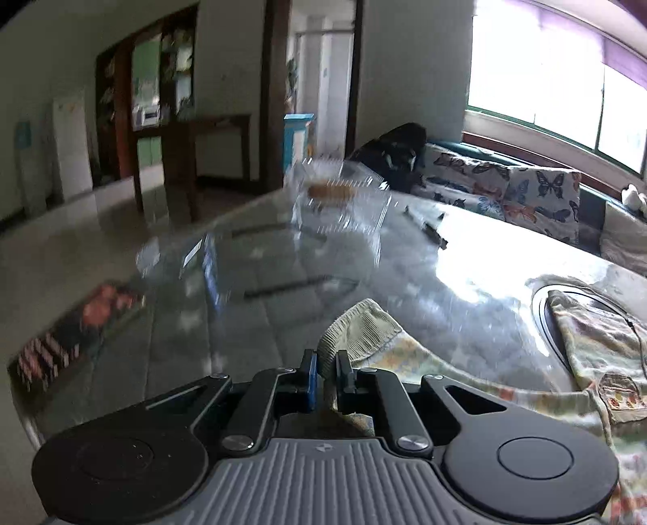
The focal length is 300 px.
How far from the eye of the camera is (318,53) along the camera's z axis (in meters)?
3.342

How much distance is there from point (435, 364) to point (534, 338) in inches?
5.17

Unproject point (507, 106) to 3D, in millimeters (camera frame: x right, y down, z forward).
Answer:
(1647, -1617, 2018)

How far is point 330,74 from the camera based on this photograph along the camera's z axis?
353.9 cm

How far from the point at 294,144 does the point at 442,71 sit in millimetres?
2045

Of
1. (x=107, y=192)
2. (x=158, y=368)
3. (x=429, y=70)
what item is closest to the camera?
(x=158, y=368)

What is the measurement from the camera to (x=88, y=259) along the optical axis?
1637mm

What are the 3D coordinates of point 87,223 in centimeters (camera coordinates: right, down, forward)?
(-224.1, -56.1, 211.8)

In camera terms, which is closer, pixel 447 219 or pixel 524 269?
pixel 524 269

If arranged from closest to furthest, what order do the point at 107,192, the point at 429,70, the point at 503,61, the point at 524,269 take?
the point at 524,269
the point at 429,70
the point at 503,61
the point at 107,192

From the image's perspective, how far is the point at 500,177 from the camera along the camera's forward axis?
5.120 feet

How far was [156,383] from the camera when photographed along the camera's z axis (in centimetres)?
18.4

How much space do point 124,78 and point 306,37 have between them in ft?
8.677

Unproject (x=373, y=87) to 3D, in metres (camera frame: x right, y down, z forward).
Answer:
(0.345, -1.431, 1.831)

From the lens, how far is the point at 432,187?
1.619 metres

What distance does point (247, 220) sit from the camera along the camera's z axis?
1.327ft

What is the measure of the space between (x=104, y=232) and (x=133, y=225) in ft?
0.949

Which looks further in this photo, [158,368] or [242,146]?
[242,146]

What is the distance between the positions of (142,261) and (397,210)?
38.5 centimetres

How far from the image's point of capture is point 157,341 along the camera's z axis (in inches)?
8.51

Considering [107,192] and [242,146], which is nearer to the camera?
[242,146]

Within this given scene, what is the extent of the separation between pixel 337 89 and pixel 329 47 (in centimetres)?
67.8

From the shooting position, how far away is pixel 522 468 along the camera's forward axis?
1.74 inches
